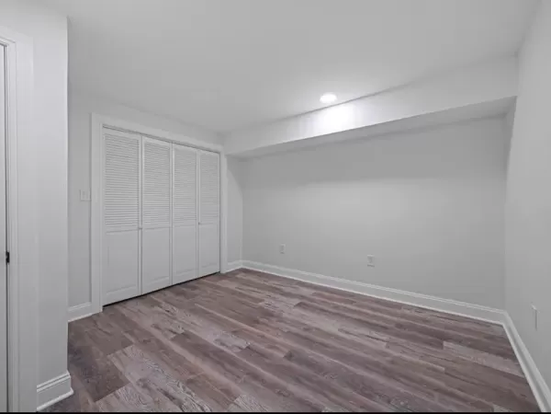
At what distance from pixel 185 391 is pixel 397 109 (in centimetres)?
277

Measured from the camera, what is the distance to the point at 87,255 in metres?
2.40

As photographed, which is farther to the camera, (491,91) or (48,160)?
(491,91)

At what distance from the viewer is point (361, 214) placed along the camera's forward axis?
305cm

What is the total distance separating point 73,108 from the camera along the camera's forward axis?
2.30 m

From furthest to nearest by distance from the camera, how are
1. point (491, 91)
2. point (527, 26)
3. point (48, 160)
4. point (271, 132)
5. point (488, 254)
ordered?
point (271, 132), point (488, 254), point (491, 91), point (527, 26), point (48, 160)

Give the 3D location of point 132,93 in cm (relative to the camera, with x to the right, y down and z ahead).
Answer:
(-149, -118, 242)

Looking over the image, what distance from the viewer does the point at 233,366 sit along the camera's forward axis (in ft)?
4.94

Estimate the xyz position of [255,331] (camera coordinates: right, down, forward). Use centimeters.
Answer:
(-17, 106, 200)

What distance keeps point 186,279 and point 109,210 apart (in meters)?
1.39

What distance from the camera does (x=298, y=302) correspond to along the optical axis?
267 centimetres

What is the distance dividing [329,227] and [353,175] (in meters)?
0.78

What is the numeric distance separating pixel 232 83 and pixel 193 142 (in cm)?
139

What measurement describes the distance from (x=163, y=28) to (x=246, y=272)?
3.26 meters

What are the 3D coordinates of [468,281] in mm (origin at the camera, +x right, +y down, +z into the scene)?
(1936, 752, 2407)

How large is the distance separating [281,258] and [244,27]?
3.00 meters

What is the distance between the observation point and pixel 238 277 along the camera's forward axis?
3623 mm

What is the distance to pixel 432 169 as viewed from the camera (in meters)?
2.59

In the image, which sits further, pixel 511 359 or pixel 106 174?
pixel 106 174

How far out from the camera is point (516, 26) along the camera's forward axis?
155 centimetres

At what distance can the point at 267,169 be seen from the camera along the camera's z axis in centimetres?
394

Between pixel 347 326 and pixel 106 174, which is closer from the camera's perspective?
pixel 347 326

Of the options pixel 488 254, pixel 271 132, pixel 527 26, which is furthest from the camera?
pixel 271 132
